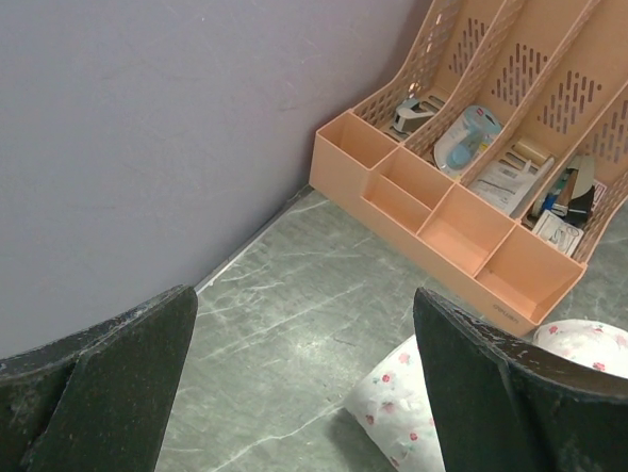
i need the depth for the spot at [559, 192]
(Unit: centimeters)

~54.6 cm

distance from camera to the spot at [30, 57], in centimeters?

~21.1 cm

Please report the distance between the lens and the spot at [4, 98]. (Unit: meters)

~0.212 m

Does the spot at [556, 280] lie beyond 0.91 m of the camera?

No

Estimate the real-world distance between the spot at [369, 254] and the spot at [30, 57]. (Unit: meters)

~0.384 m

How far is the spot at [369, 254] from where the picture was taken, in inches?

~20.1 in

